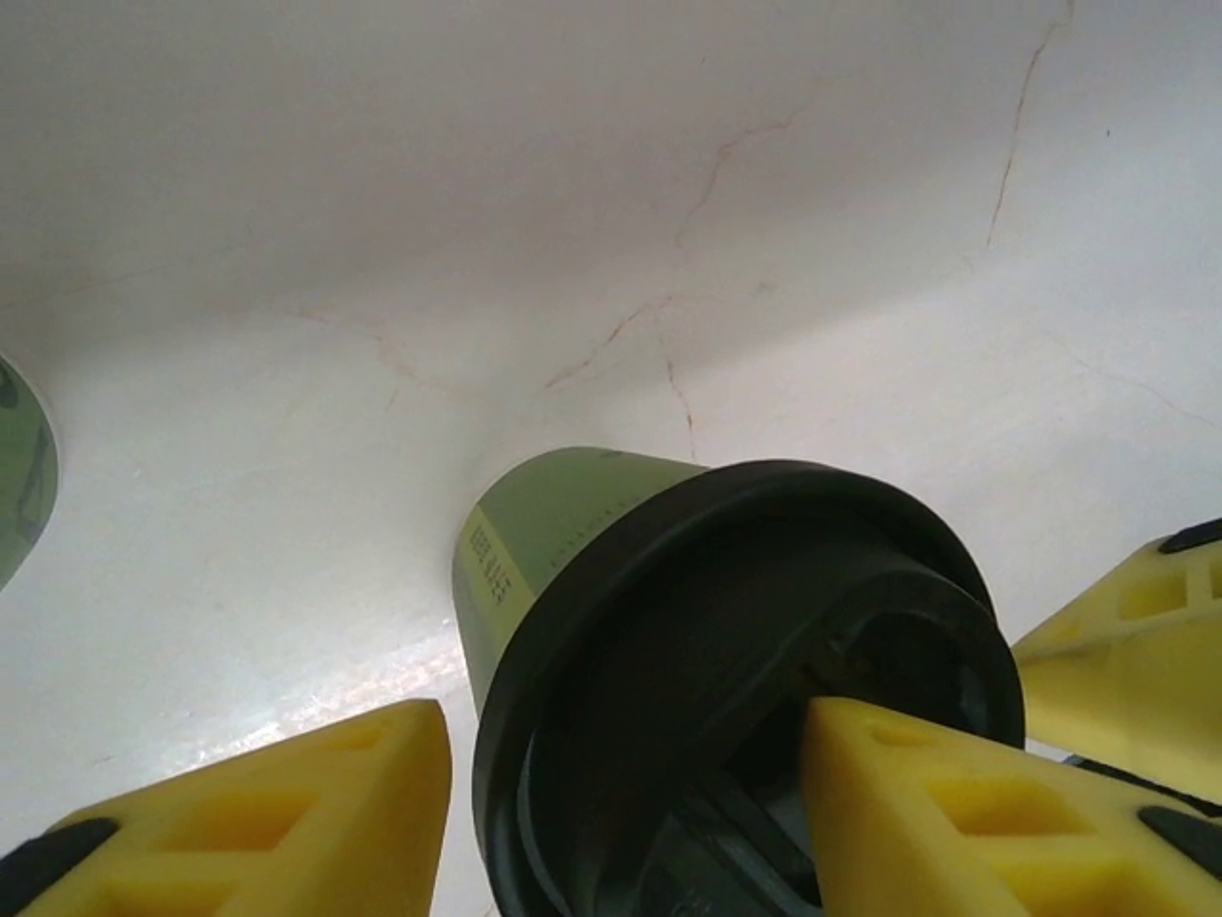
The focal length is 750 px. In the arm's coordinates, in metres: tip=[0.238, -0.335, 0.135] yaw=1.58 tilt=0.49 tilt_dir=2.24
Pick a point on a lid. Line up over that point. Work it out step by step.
Lid: pixel (726, 650)
Going straight down, the gripper lands at: (624, 737)
Gap right in the image ≈ 0.010 m
Gap up in the image ≈ 0.012 m
Image right, in the arm's axes = (cos(yaw), sin(yaw)) = (cos(1.58), sin(1.58)) = (-0.009, 1.000)
Image up, in the arm's axes = (-sin(yaw), cos(yaw)) = (-1.000, -0.009)
Move = gap right × image right + gap up × image up = 0.010 × (-0.009, 1.000) + 0.012 × (-1.000, -0.009) = (-0.012, 0.010) m
Goal = tip + move = (0.238, -0.335) + (-0.012, 0.010) = (0.226, -0.325) m
Length of the move = √((-0.012)² + 0.010²) = 0.016 m
Lined up before the move (within 0.02 m)? 0.016 < 0.02, so yes
